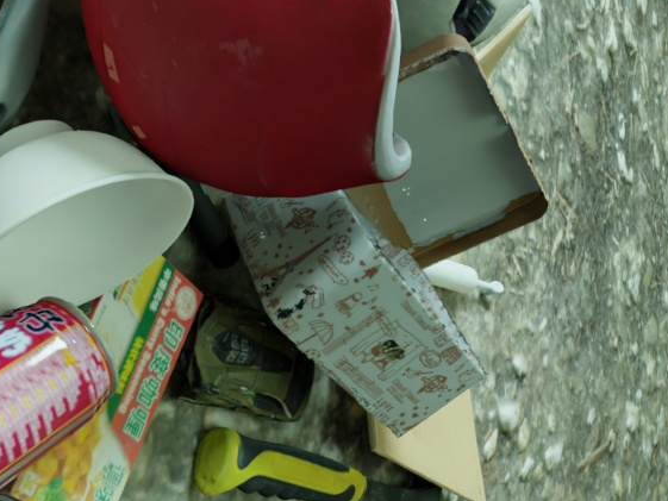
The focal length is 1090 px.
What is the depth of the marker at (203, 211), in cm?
65.7
